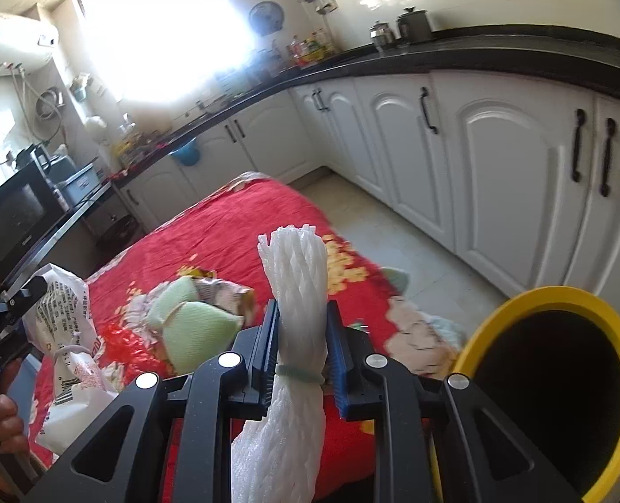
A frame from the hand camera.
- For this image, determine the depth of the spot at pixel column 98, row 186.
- The estimated depth of the spot at pixel column 98, row 186 from the camera is 1.28 meters.
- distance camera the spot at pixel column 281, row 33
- The spot at pixel column 281, row 33 lies at roughly 1.65 meters from the camera.
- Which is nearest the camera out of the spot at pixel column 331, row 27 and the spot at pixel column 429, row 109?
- Of the spot at pixel column 331, row 27 and the spot at pixel column 429, row 109, the shallower in depth is the spot at pixel column 429, row 109.
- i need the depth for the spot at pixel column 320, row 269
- The z-distance from the camera to the spot at pixel column 320, row 269 is 0.12 meters.
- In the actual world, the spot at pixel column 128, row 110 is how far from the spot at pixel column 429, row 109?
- The distance from the spot at pixel column 128, row 110 to the spot at pixel column 429, row 109 is 2.17 meters.
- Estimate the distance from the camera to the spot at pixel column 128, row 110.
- The camera is separated from the spot at pixel column 128, row 110 by 1.59 meters.
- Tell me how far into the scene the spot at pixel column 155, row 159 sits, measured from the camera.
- From the viewpoint of this photo, the spot at pixel column 155, row 159 is 1.42 meters away.
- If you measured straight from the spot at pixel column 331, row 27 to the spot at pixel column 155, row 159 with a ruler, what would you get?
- The distance separating the spot at pixel column 331, row 27 and the spot at pixel column 155, row 159 is roughly 1.54 meters.
